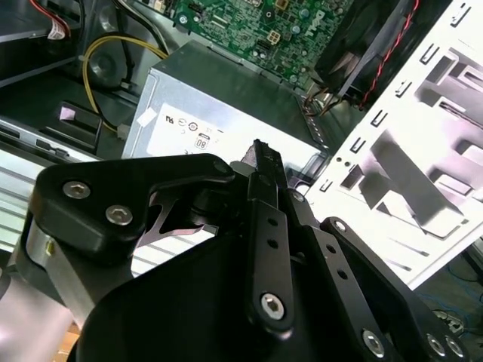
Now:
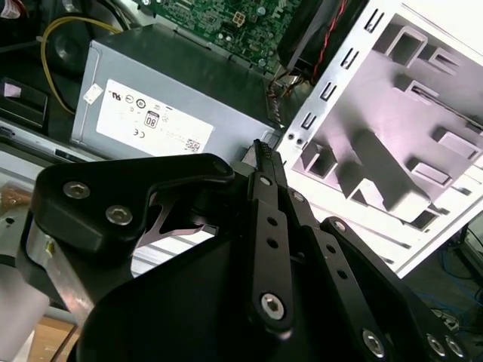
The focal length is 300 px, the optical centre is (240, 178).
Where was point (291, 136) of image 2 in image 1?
[339, 158]
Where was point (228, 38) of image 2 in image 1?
[262, 55]
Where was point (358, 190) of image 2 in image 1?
[382, 201]
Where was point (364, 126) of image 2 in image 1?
[389, 139]
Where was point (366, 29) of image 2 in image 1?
[421, 61]
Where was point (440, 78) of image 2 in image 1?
[466, 93]
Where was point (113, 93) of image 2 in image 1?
[166, 117]
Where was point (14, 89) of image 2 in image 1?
[69, 112]
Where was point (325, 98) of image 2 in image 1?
[376, 124]
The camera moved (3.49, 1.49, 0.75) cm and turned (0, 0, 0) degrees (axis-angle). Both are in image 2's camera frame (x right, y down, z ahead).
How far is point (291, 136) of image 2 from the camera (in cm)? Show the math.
Match in image 1: (339, 158)
Lens distortion: small
Corrected for the turn = (339, 158) rotated by (0, 0, 0) degrees = (339, 158)
Disparity in x = 339 − 291 = 48 px
Pixels from centre = 339 − 240 = 99 px
Depth = (focal length × move right − pixels from centre × move ahead) ÷ disparity = (300 × 3.49 − 99 × 0.75) ÷ 48 = (1047 − 74.25) ÷ 48 = 972.75 ÷ 48 = 20.3 cm
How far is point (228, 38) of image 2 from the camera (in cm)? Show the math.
Match in image 1: (262, 55)
Lens distortion: small
Corrected for the turn = (262, 55) rotated by (0, 0, 0) degrees = (262, 55)
Disparity in x = 262 − 228 = 34 px
Pixels from centre = 262 − 240 = 22 px
Depth = (focal length × move right − pixels from centre × move ahead) ÷ disparity = (300 × 3.49 − 22 × 0.75) ÷ 34 = (1047 − 16.5) ÷ 34 = 1030.5 ÷ 34 = 30.3 cm
